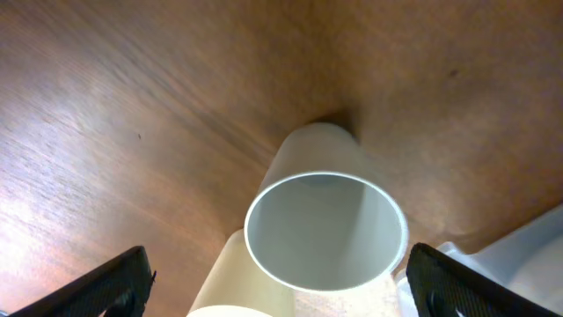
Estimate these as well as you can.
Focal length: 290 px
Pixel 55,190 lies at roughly 25.3 cm from the camera.
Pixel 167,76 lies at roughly 19.2 cm from the camera.
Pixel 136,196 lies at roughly 24.6 cm from the camera.
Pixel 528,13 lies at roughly 15.7 cm from the camera.
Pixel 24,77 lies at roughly 20.3 cm from the camera.
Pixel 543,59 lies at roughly 16.6 cm from the camera.
